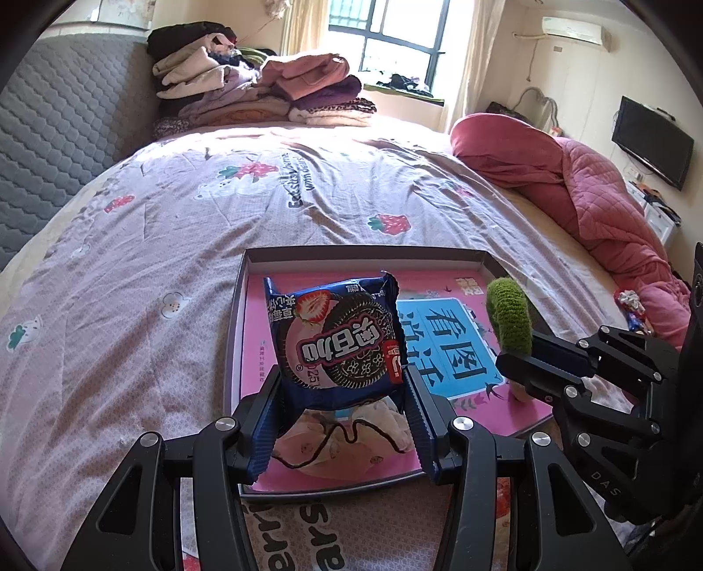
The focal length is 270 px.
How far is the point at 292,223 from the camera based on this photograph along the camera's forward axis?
0.354 meters

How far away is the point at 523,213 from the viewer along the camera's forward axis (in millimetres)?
569

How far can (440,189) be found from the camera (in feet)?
1.721

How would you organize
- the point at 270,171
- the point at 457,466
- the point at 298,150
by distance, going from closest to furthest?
the point at 457,466 → the point at 270,171 → the point at 298,150

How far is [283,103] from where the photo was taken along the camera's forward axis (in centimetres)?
89.5

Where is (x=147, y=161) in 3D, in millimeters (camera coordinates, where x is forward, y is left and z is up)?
(478, 505, 354)

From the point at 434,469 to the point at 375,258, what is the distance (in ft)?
0.836

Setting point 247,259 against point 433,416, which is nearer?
point 433,416

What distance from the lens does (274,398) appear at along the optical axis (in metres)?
0.095

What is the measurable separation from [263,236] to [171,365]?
0.198 metres

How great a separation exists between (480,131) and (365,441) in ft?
2.977

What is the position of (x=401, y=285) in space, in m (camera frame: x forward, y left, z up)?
(0.292, -0.059, 0.017)

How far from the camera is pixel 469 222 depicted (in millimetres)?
448

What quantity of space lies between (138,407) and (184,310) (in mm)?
103

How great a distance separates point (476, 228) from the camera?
436mm

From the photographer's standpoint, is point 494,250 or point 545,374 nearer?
point 545,374

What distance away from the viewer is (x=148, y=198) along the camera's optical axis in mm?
356

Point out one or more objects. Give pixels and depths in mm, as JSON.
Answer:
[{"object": "dark blue cookie packet", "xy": [336, 341], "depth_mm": 106}, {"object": "shallow cardboard box lid", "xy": [235, 352], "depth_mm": 193}, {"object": "bed", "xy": [132, 308], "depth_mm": 209}]
